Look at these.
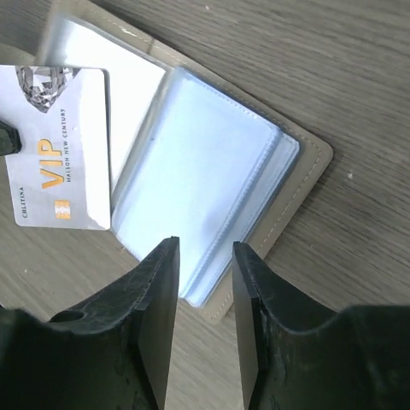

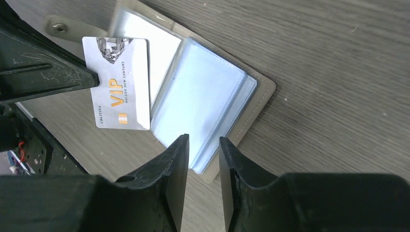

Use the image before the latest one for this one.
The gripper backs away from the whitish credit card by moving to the right.
